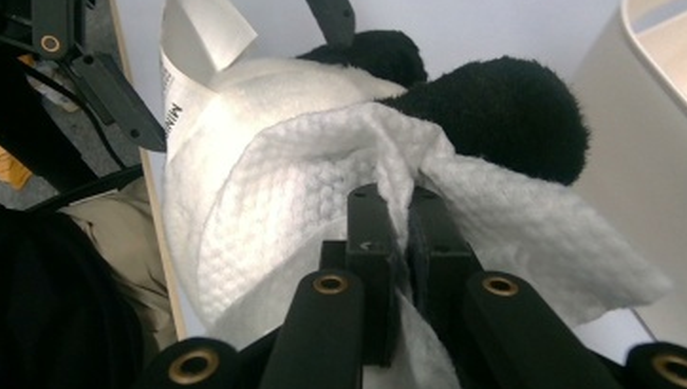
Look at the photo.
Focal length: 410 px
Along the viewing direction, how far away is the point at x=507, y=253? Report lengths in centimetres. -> The depth is 9.6 cm.
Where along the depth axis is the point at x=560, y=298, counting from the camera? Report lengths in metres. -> The camera is 0.095 m from the point at x=560, y=298.
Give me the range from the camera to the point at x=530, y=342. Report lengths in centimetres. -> That's 5.6 cm.
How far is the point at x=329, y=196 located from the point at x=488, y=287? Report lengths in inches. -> My estimate is 1.9 in.
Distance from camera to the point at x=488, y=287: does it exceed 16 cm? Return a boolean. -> false
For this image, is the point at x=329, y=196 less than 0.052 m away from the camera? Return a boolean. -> false
